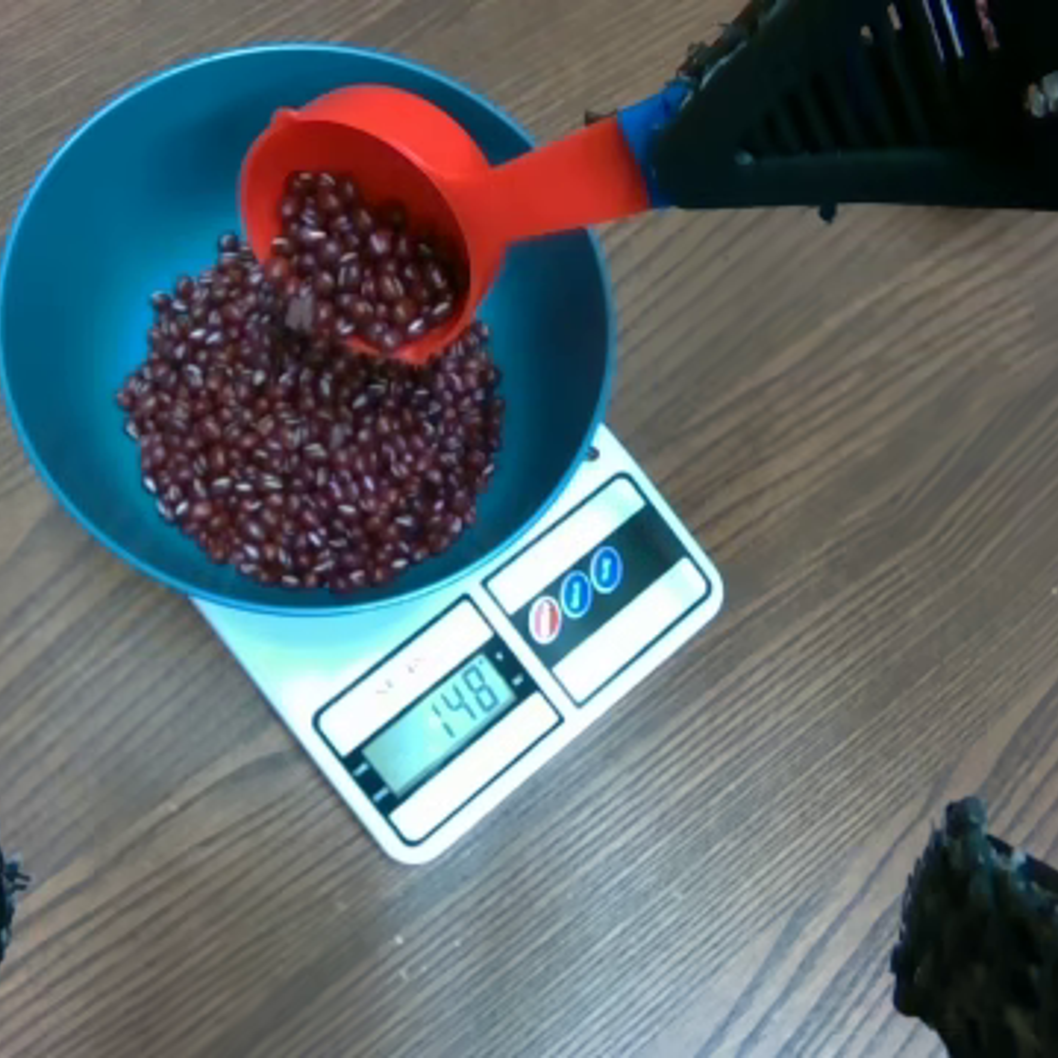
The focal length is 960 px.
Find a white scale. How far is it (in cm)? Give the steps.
Position in the image: (442, 689)
Endpoints: (300, 743), (646, 479)
Span in pixels = sqrt((646 - 300)^2 + (743 - 479)^2) = 435 px
Physical span ≈ 15.1 cm
Depth = focal length * physical span / span in pixels = 960 * 15.1 / 435 = 33.3 cm
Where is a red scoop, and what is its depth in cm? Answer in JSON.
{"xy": [368, 133], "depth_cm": 21.4}
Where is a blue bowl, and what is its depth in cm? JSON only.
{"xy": [127, 210], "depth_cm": 29.1}
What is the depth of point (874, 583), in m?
0.370
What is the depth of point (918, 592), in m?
0.372
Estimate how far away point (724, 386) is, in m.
0.382
